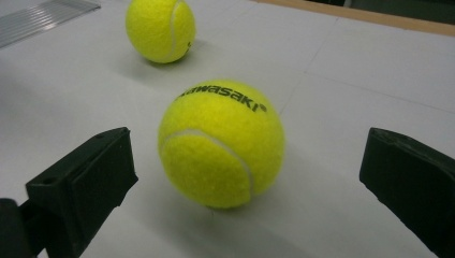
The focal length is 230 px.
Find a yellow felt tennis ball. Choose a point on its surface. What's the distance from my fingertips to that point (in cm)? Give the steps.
Where the fingertips would meet: pixel (245, 142), depth ≈ 11.2 cm
Yellow felt tennis ball: pixel (221, 134), depth ≈ 9.6 cm
Forward = object depth - fingertip depth = 9.6 - 11.2 = -1.6 cm
Right of the fingertips ≈ -1.1 cm
Down from the fingertips ≈ -0.4 cm
Distance = √(forward² + right² + down²) = √((-1.6)² + (-1.1)² + (-0.4)²) = 2.0 cm
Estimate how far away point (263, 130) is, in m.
0.10
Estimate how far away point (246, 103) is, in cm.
10.3
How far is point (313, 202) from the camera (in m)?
0.14
